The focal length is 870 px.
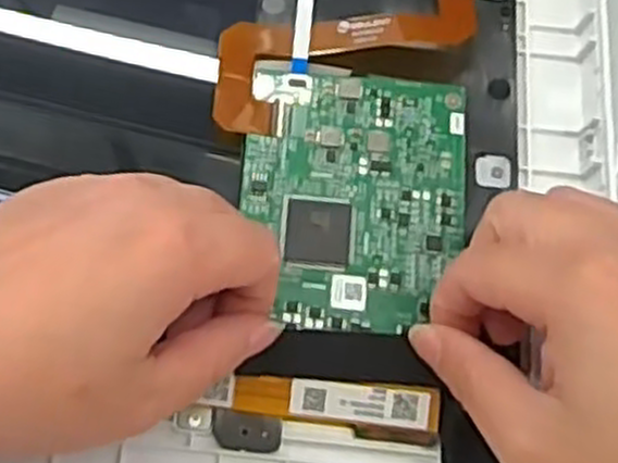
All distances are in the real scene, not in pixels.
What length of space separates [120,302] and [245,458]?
3.20 inches

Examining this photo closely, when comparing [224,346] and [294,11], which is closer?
[224,346]

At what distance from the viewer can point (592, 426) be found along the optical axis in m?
0.20

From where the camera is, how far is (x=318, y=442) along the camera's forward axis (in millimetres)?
264

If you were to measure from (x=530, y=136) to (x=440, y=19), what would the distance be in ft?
0.16

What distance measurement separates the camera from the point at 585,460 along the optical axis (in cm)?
20.6

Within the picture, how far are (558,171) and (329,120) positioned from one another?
0.08 meters

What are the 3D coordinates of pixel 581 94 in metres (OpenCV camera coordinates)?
(0.092, -0.047, 0.303)

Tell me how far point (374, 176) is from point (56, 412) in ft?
0.42

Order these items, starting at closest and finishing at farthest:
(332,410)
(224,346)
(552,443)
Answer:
(552,443)
(224,346)
(332,410)

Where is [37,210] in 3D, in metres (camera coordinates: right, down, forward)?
(-0.070, -0.005, 0.218)

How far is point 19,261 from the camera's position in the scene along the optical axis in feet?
0.66

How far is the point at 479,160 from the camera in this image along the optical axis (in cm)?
29.0

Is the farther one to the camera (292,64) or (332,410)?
(292,64)

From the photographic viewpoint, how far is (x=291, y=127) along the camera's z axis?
280 millimetres

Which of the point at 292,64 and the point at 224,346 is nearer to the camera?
the point at 224,346

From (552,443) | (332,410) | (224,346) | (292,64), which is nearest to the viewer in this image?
(552,443)

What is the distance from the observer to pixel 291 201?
273 millimetres

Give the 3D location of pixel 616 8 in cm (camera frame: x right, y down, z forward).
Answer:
(10.9, -8.0, 31.8)

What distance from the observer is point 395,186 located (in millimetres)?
278

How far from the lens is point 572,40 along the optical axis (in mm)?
307

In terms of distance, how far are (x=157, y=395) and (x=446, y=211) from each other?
112 mm

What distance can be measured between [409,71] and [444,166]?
36 millimetres
